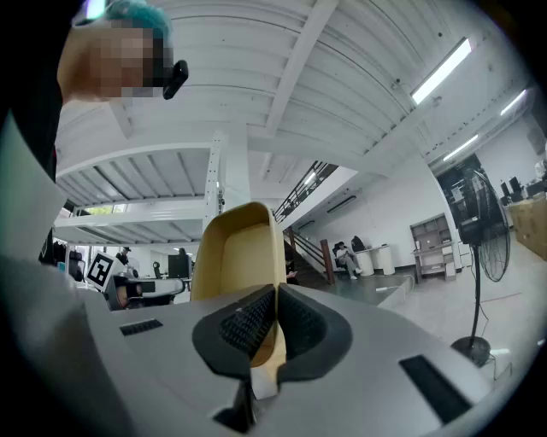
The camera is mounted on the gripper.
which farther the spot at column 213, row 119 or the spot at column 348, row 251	the spot at column 348, row 251
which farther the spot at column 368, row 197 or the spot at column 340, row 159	the spot at column 368, row 197
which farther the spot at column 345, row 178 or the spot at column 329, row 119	the spot at column 345, row 178
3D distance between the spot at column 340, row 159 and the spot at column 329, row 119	0.8 m
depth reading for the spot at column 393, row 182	2.8 m
